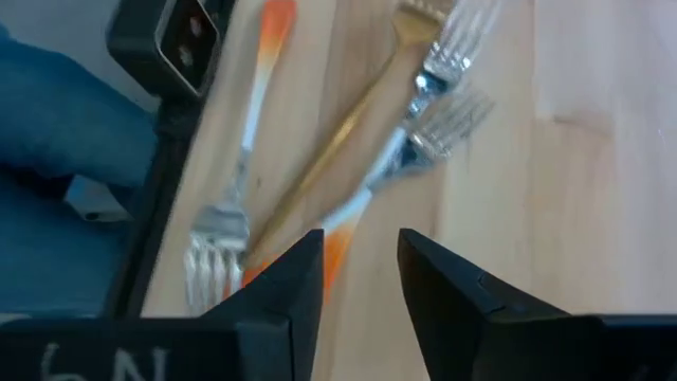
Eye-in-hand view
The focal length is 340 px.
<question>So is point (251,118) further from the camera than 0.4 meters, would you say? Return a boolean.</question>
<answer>False</answer>
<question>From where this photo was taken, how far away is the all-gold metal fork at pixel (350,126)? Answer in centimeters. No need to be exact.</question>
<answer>The distance from the camera to the all-gold metal fork at pixel (350,126) is 19 centimeters.</answer>
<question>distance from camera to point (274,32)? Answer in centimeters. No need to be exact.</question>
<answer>Point (274,32) is at a depth of 20 centimeters.</answer>
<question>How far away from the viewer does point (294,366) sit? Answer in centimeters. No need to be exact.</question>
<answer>Measured from the camera, point (294,366) is 6 centimeters away.</answer>
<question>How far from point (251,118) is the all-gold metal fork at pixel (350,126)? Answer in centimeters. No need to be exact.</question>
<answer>The real-world distance between the all-gold metal fork at pixel (350,126) and point (251,118) is approximately 6 centimeters.</answer>
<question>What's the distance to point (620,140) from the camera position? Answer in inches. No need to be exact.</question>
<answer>Point (620,140) has a depth from the camera of 7 inches.</answer>
